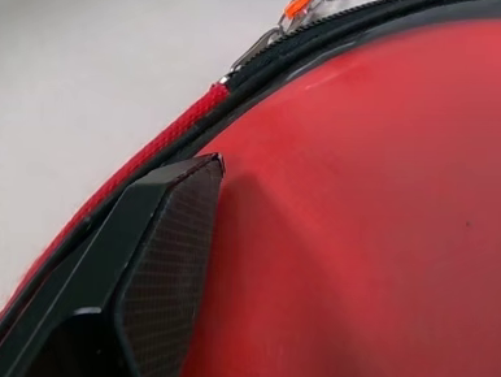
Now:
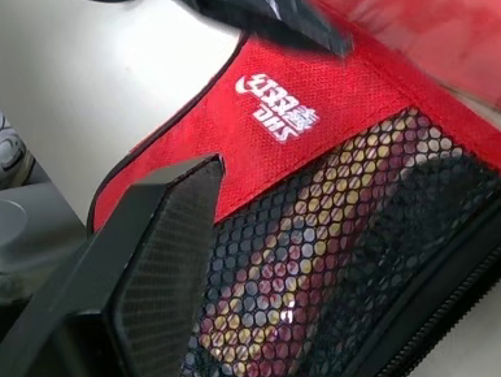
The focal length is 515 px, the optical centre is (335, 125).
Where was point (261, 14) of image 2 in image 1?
moved
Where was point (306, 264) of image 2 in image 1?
out of view
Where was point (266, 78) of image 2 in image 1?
out of view
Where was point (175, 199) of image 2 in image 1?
on the gripper
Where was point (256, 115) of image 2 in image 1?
out of view
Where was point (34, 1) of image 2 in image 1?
out of view
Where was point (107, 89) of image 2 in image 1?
out of view
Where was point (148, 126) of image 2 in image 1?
out of view
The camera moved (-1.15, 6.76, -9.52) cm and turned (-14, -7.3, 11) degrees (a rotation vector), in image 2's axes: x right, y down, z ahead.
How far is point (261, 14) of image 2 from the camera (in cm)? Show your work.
In image 1: it moved, so can't triangulate
Estimated depth ≈ 11.2 cm
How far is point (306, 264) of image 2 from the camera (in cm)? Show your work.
In image 1: out of view, so can't triangulate
Estimated depth ≈ 15.2 cm
